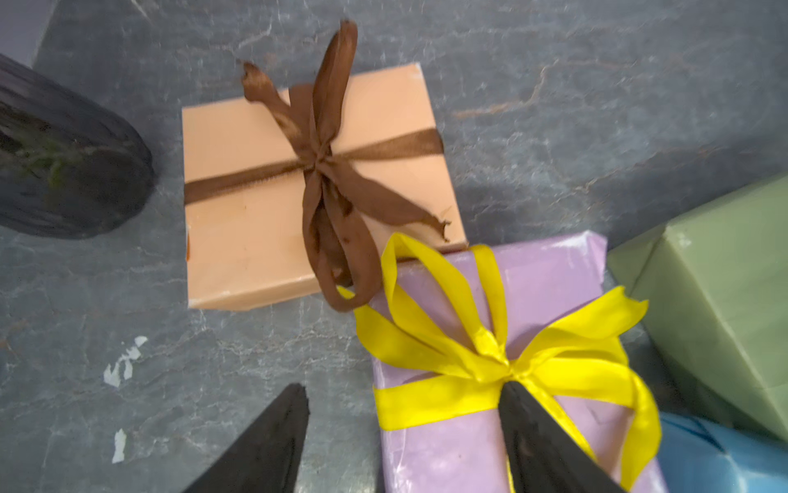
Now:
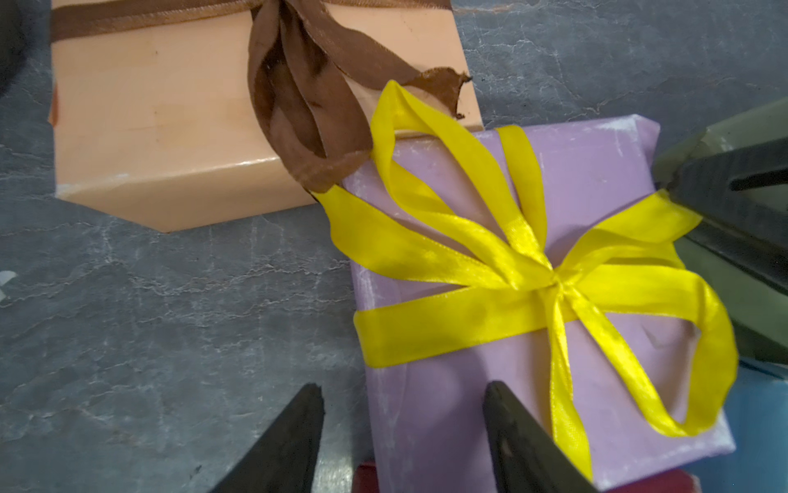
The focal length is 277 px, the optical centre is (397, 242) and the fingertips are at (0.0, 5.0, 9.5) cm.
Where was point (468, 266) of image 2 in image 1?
[446, 362]
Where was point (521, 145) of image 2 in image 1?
[490, 265]
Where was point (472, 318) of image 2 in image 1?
[453, 396]
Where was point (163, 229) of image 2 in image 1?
[241, 309]
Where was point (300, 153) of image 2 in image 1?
[334, 277]
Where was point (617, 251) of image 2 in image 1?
[564, 348]
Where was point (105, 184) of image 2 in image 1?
[215, 298]
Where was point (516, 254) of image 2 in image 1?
[479, 355]
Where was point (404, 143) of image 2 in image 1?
[405, 267]
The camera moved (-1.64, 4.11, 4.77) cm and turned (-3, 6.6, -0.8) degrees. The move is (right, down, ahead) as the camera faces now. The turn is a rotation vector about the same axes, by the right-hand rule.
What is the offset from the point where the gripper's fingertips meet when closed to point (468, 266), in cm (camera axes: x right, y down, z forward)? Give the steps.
Same point in image 1: (446, 362)
Lens distortion: small, but non-square pixels can throw off triangulation
Depth ~ 9.3 cm
Right of the camera = (x - centre x) * depth / focal length = (468 - 397) * 9.3 / 277 = 2.4 cm
Down from the camera = (y - centre y) * depth / focal length = (266 - 242) * 9.3 / 277 = 0.8 cm
Offset = (right, down, depth) - fingertips = (2.4, 0.8, 9.3) - (0.0, 5.0, 9.5) = (2.4, -4.2, -0.2) cm
Would closing now pinch that exact spot? no
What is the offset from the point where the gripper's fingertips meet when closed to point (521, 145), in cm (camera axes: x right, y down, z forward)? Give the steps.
Same point in image 1: (490, 265)
Lens distortion: small, but non-square pixels can throw off triangulation
Depth ~ 10.9 cm
Right of the camera ~ 4.9 cm
Down from the camera ~ -3.6 cm
Offset = (right, down, depth) - fingertips = (4.9, -3.6, 10.9) - (0.0, 5.0, 9.5) = (4.9, -8.6, 1.4) cm
Would closing now pinch that exact spot? no
